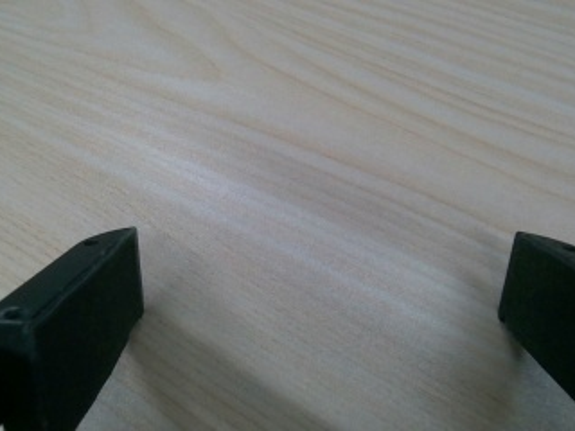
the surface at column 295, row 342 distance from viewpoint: 95 millimeters
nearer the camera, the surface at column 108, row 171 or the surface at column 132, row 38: The surface at column 108, row 171
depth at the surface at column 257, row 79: 136 millimeters
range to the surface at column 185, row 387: 90 millimeters
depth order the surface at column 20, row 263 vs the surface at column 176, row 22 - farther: The surface at column 176, row 22
